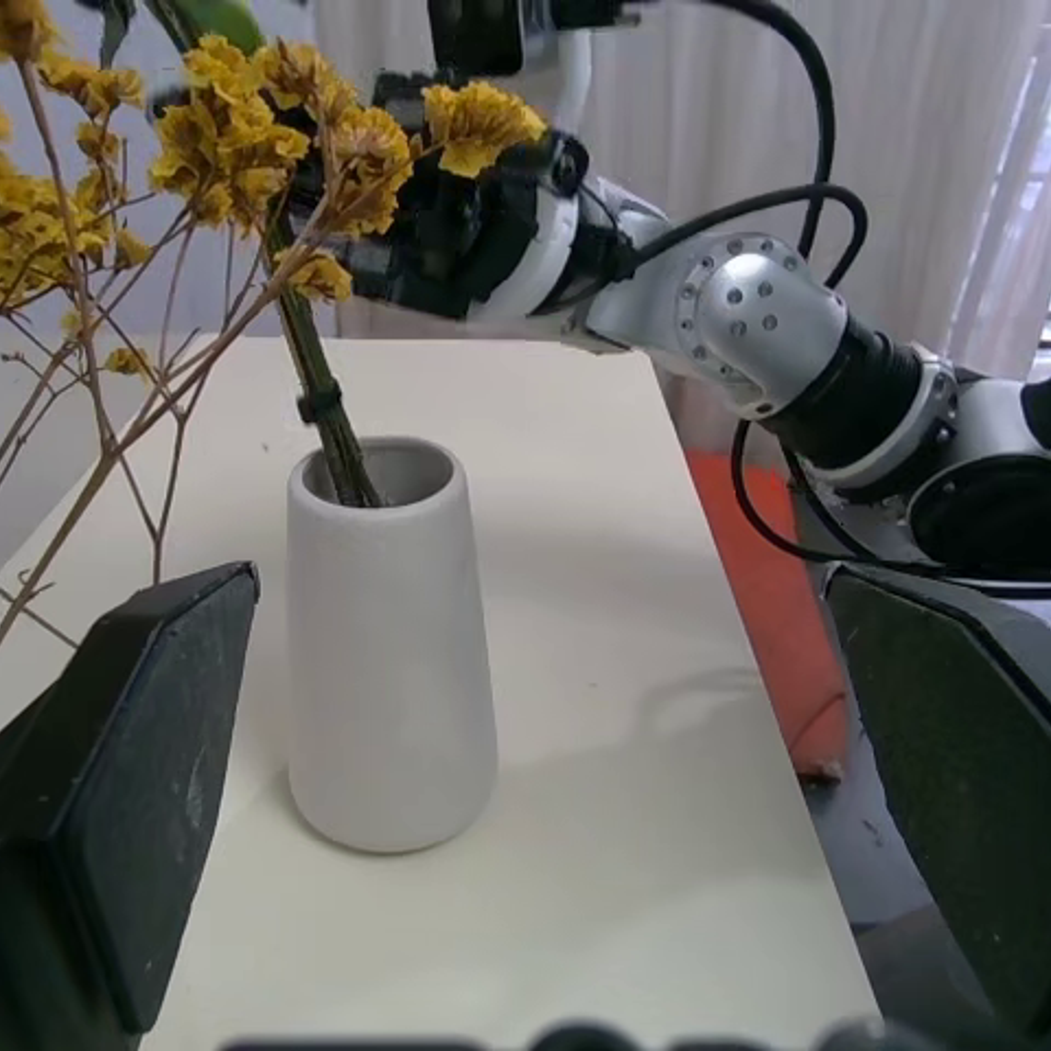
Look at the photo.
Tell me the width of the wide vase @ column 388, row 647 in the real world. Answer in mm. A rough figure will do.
69
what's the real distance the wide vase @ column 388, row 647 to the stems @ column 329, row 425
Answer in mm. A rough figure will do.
75
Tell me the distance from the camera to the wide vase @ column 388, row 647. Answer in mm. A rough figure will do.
285
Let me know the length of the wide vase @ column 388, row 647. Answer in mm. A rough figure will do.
152
